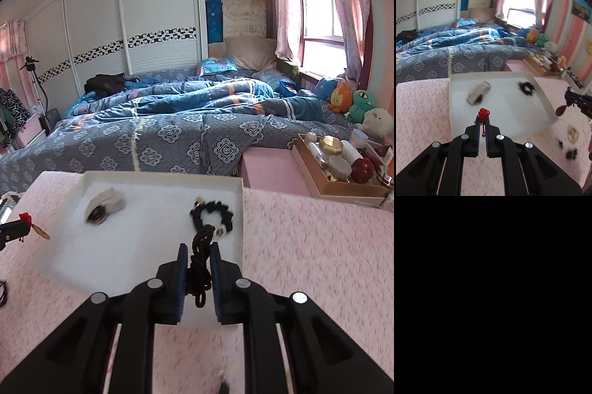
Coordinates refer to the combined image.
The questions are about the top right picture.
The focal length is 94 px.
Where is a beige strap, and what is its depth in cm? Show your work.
Location: (479, 93)
Edge pixels: (468, 102), (489, 83)
Span in the image = √((489 - 468)² + (102 - 83)²) = 28 px
True span ≈ 8.1 cm
Distance = focal length × true span / span in the image = 94 × 8.1 / 28 = 27.2 cm
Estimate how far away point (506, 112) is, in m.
0.27
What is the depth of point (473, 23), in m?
1.57
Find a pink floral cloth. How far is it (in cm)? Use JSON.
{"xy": [419, 111], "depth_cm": 23.3}
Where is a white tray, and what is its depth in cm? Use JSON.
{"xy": [545, 96], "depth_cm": 29.2}
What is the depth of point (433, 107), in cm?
25.0
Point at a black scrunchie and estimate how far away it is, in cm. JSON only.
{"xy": [526, 89], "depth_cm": 33.8}
